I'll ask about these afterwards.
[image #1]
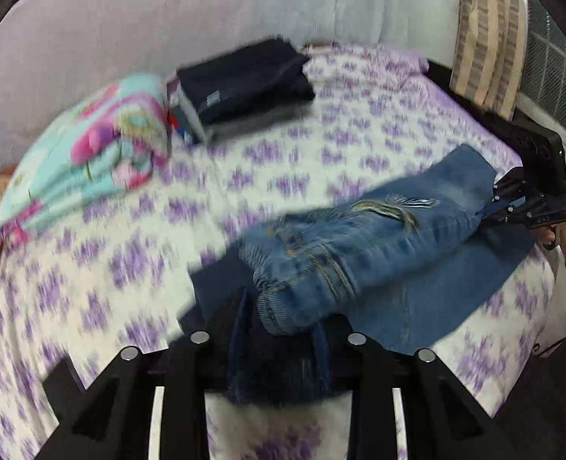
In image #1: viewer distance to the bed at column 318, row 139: 41.5 cm
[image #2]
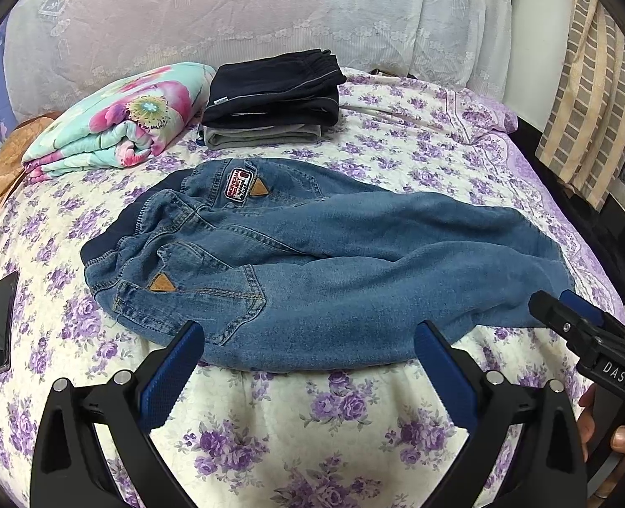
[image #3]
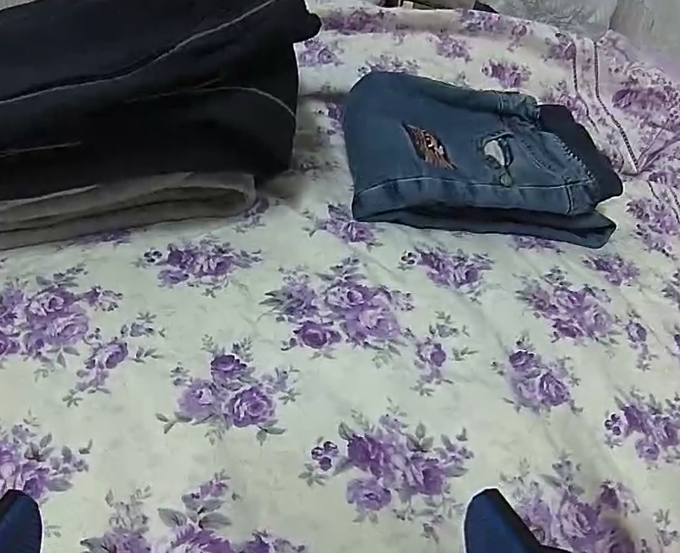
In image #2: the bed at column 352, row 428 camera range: 15.4 cm
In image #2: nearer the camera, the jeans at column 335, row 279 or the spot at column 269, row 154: the jeans at column 335, row 279
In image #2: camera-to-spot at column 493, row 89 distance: 63.8 cm
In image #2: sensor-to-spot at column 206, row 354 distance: 16.1 cm
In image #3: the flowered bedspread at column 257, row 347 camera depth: 24.7 cm
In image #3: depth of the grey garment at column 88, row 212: 30.5 cm
